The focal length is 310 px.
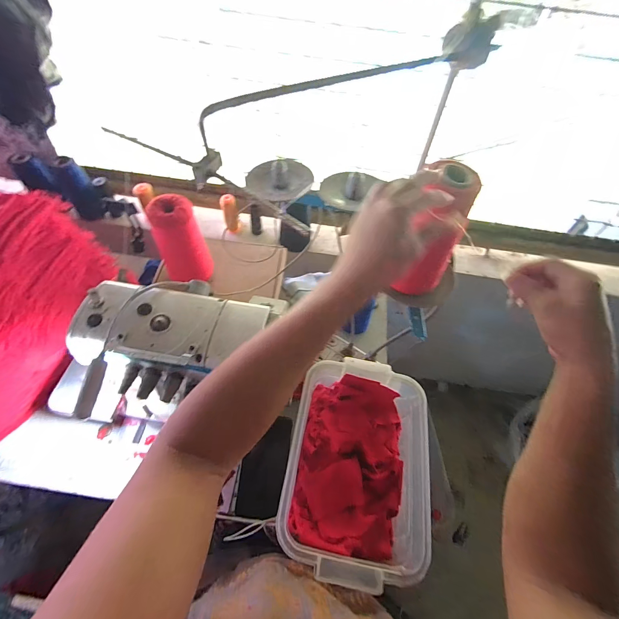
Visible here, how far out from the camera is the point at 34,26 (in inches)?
22.51

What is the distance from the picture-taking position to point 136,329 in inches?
17.82

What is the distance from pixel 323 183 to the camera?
55.4cm

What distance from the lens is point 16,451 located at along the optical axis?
578 millimetres

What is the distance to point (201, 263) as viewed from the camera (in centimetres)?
64.2

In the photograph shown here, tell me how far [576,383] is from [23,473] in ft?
2.81

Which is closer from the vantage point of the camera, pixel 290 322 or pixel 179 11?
pixel 290 322

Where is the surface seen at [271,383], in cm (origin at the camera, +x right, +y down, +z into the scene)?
(-3.4, 6.5, 27.4)

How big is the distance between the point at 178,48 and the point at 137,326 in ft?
2.10

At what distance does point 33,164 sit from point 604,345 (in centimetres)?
127.5

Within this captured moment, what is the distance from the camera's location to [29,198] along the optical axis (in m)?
0.60

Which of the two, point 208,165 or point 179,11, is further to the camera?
point 179,11

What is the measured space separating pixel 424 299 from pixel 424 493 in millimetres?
266

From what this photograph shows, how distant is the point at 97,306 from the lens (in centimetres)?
46.5

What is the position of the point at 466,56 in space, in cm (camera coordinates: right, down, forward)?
(17.6, -28.3, 34.8)

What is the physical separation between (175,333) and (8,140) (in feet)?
3.08

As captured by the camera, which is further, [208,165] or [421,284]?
[421,284]

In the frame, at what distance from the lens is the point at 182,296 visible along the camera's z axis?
0.50 m

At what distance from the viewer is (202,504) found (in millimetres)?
228

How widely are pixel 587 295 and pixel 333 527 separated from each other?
1.401 ft

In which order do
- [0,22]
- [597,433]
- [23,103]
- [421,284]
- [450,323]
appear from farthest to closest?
1. [450,323]
2. [23,103]
3. [0,22]
4. [421,284]
5. [597,433]

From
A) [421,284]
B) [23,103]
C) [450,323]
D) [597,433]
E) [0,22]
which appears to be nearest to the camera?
[597,433]

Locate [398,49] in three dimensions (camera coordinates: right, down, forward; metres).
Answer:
(0.178, -0.519, 0.620)
